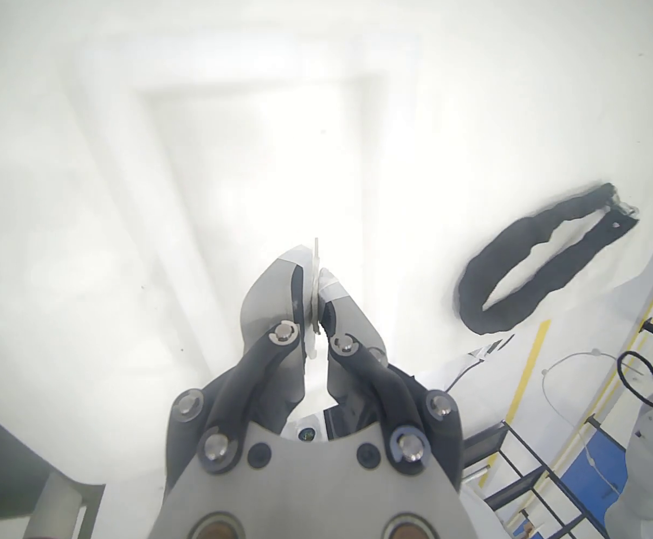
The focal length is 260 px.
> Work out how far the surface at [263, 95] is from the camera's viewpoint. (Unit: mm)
157
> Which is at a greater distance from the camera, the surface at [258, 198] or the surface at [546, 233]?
surface at [546, 233]
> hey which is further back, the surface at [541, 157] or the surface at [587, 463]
surface at [587, 463]
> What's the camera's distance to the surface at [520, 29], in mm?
192
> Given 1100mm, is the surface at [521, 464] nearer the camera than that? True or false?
False.
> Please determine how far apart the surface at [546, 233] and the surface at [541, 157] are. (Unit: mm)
81
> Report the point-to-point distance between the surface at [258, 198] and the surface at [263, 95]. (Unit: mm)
63
